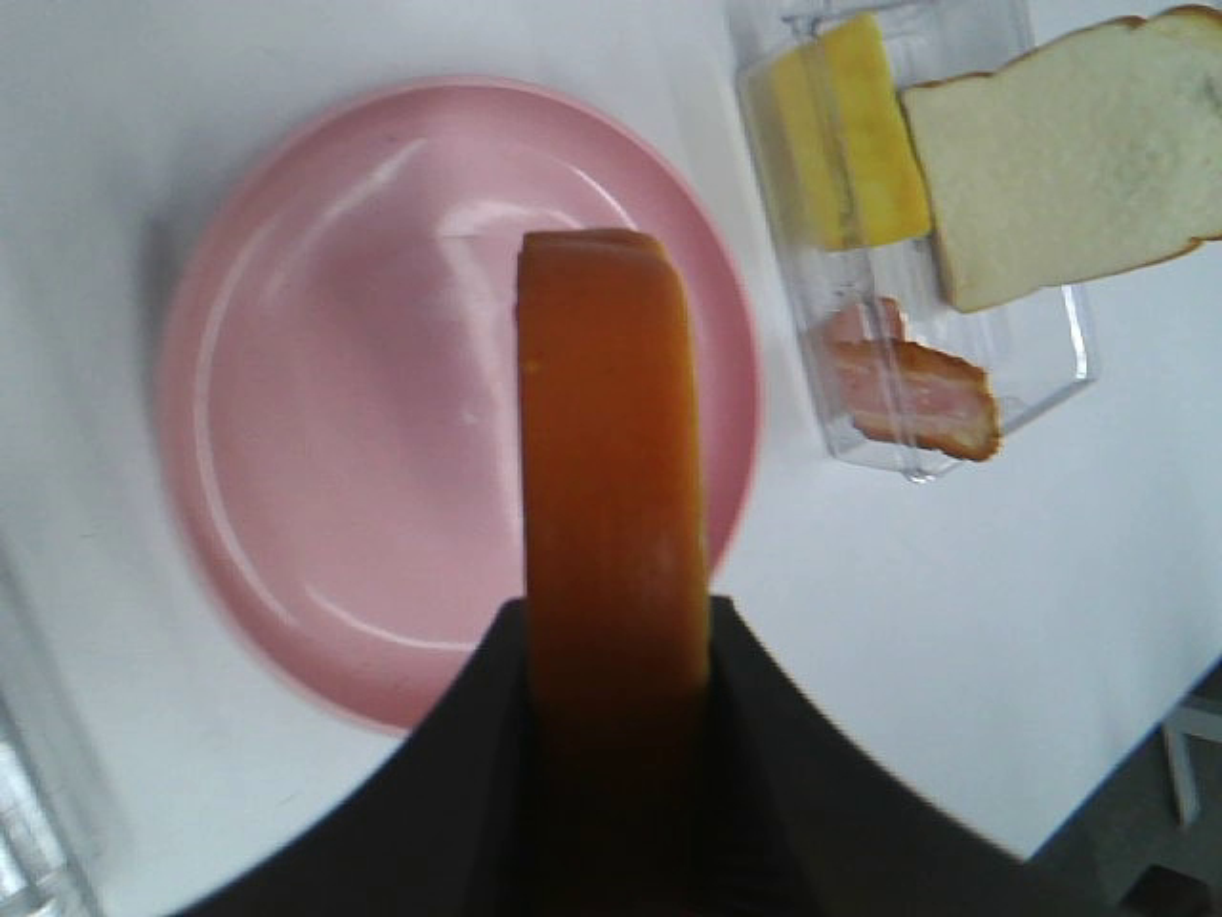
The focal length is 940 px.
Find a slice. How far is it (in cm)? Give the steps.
Position in the image: (1072, 163)
Endpoints: (1054, 42), (1114, 271)
Apparent size = √((1114 - 1054)² + (271 - 42)²) = 237 px
Physical size ≈ 9.9 cm
Distance = focal length × physical size / apparent size = 940 × 9.9 / 237 = 39.3 cm
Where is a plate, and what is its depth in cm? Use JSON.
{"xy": [340, 392], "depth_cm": 30.2}
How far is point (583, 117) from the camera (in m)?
0.321
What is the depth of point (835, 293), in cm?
38.9
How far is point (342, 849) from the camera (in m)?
0.068
